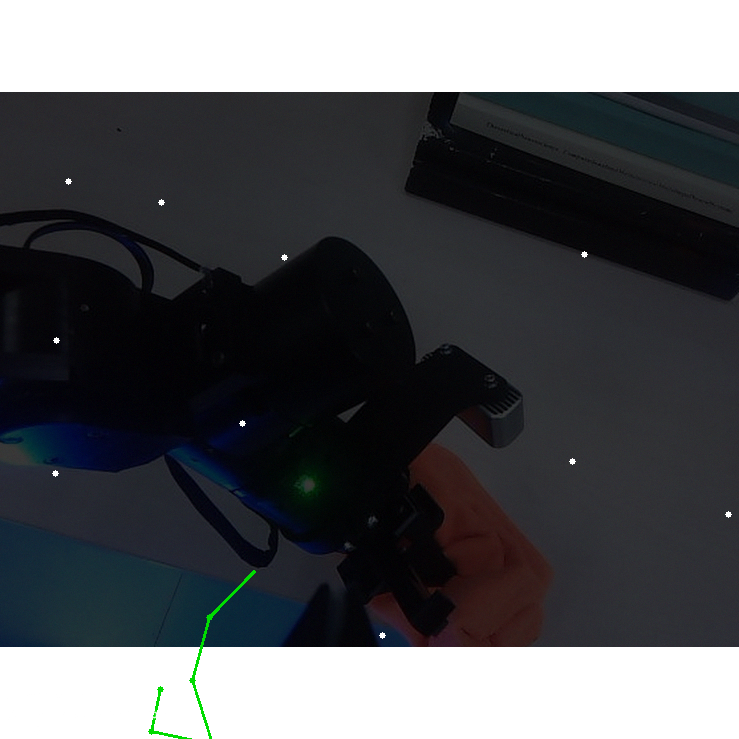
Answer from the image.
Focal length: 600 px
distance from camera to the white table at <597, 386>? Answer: Approximately 0.449 m.
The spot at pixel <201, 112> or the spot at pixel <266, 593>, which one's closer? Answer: The spot at pixel <266, 593>.
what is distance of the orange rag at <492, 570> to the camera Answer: Approximately 0.336 m.
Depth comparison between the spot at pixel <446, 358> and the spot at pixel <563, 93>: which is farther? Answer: The spot at pixel <563, 93>.
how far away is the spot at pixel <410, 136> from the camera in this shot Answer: Approximately 0.523 m.
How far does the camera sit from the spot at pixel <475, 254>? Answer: Approximately 0.481 m.
